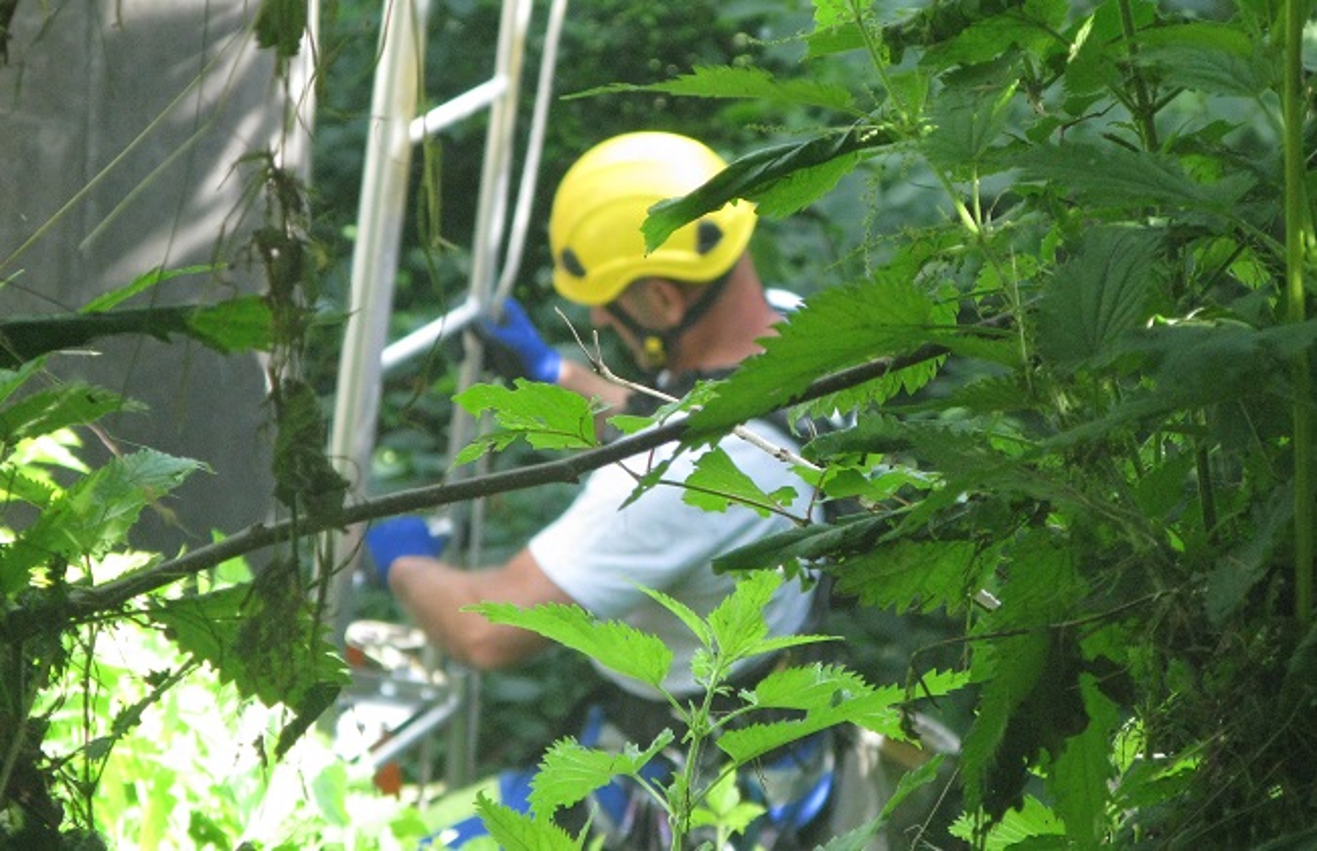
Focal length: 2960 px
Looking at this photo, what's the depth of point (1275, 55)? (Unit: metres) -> 1.33
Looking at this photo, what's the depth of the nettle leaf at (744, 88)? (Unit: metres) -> 1.39
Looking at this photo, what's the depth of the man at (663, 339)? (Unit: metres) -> 3.54
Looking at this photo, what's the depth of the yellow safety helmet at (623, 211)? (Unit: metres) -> 3.60
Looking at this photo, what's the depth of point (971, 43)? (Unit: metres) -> 1.39
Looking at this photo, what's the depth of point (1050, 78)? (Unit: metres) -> 1.44
